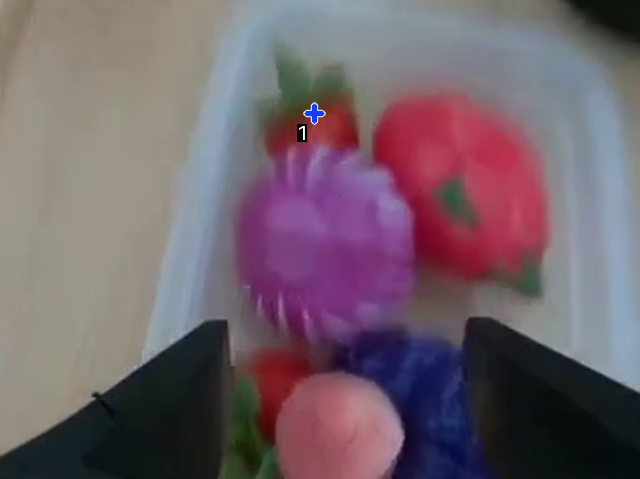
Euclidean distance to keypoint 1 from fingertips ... 0.103m
